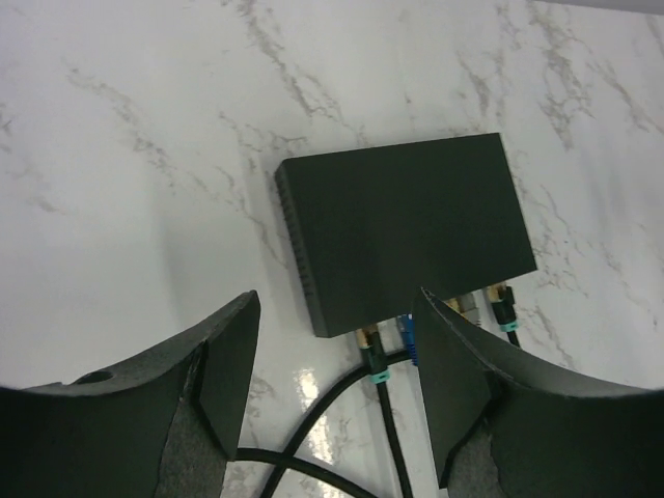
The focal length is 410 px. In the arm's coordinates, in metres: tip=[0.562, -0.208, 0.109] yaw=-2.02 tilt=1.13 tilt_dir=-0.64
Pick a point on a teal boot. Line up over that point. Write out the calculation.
Teal boot: pixel (371, 355)
Where the gripper would land: (278, 315)
Offset right in the picture ≈ 0.052 m
Offset up in the picture ≈ -0.023 m
Picture right, in the arm's axes = (cos(yaw), sin(yaw)) = (cos(-2.02), sin(-2.02)) = (-0.434, -0.901)
Picture up, in the arm's axes = (-sin(yaw), cos(yaw)) = (0.901, -0.434)
Move = offset right × picture right + offset up × picture up = 0.052 × (-0.434, -0.901) + (-0.023) × (0.901, -0.434) = (-0.043, -0.037) m
Goal = tip + move = (0.562, -0.208) + (-0.043, -0.037) = (0.519, -0.245) m
Length of the move = √((-0.043)² + (-0.037)²) = 0.057 m
Lined up before the move (within 0.02 m)? 0.057 ≥ 0.02, so no
